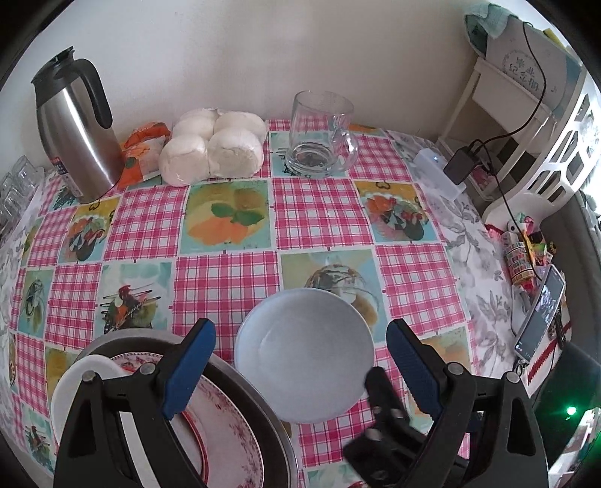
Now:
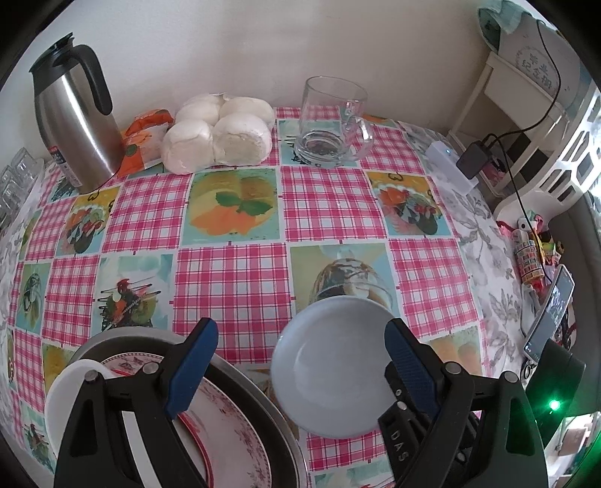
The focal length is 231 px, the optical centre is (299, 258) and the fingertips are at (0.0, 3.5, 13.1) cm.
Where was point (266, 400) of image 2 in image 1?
[259, 396]
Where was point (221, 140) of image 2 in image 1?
[216, 154]
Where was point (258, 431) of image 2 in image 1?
[251, 425]
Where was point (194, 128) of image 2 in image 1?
[190, 143]
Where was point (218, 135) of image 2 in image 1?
[212, 149]
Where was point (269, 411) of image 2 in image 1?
[261, 407]
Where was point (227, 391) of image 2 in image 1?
[222, 387]
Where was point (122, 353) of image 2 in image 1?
[124, 353]
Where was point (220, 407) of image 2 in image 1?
[216, 402]
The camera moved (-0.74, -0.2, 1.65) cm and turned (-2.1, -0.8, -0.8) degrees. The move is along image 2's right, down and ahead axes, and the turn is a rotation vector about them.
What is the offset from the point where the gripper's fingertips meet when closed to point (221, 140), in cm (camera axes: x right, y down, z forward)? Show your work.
Same point in image 1: (216, 154)
Lens distortion: too large to triangulate
Depth by eye ≈ 24.2 cm
Right of the camera ≈ -9.4 cm
Down from the camera ≈ -14.2 cm
Offset = (right, down, depth) − fingertips = (-9.4, -14.2, 24.2) − (0.0, 3.5, 13.1) = (-9.4, -17.7, 11.1) cm
Is that point where the fingertips would close? no
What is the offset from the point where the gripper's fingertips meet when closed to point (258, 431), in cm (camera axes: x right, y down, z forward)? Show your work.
Same point in image 1: (251, 425)
Lens distortion: too large to triangulate
Depth by eye ≈ 12.6 cm
Right of the camera ≈ -2.9 cm
Down from the camera ≈ 12.2 cm
Offset = (right, down, depth) − fingertips = (-2.9, 12.2, 12.6) − (0.0, 3.5, 13.1) = (-2.9, 8.7, -0.5) cm
Is that point where the fingertips would close? no
